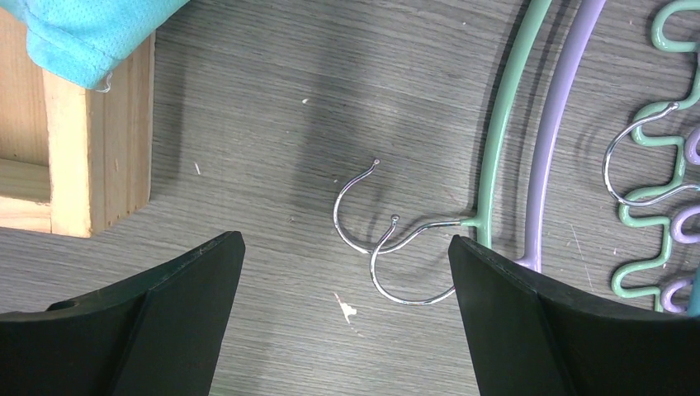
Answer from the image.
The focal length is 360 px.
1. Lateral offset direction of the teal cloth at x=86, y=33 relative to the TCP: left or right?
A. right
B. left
B
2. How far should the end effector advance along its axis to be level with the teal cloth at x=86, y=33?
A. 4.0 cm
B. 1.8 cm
A
